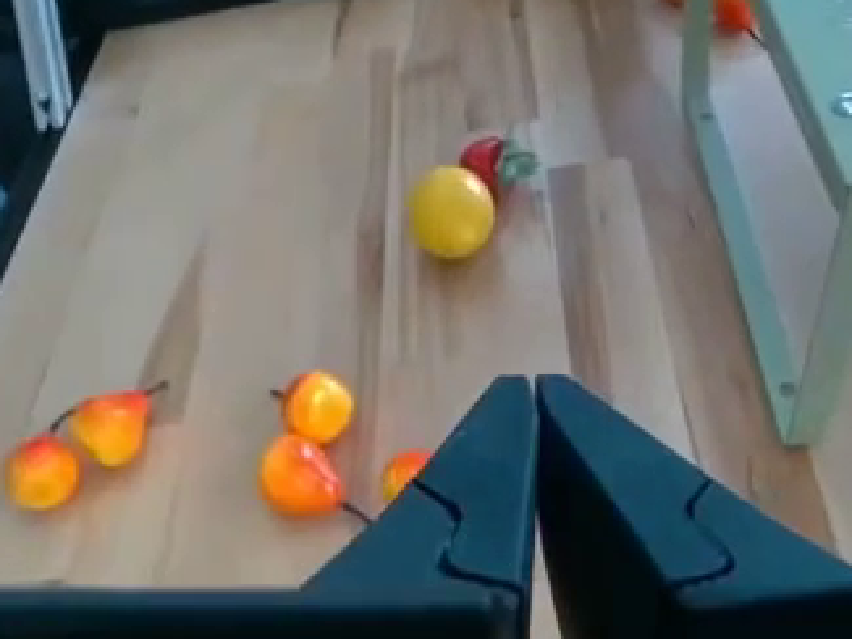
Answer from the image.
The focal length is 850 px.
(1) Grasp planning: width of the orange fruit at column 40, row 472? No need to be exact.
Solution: 3 cm
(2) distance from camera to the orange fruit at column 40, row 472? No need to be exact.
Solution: 36 cm
